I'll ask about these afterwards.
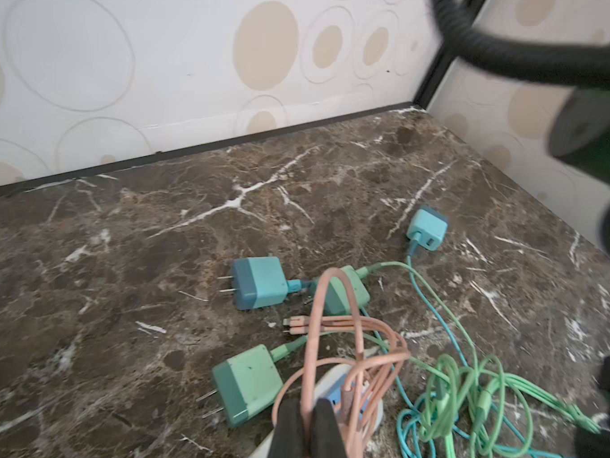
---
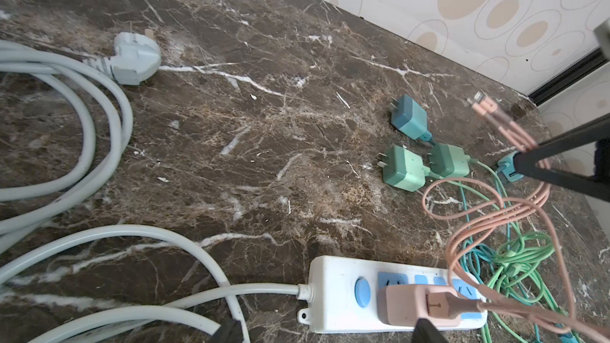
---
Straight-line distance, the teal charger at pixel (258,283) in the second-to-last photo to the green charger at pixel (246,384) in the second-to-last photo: 8.0 centimeters.
